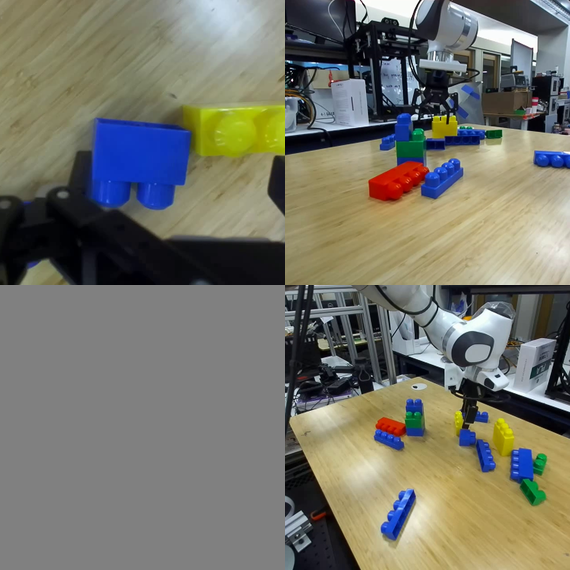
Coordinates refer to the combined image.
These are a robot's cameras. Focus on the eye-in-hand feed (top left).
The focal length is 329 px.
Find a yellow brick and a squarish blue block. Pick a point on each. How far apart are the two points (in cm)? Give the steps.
Yellow brick: at (259, 129), depth ≈ 20.4 cm
Squarish blue block: at (142, 153), depth ≈ 21.6 cm
Offset in the image plane ≈ 7.3 cm
Depth offset = 21.6 - 20.4 = 1.2 cm
Distance = √(offset in the image plane² + depth offset²) = √(7.3² + 1.2²) = 7.4 cm
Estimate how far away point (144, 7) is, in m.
0.234
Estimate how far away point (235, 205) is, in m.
0.267
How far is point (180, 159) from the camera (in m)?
0.220
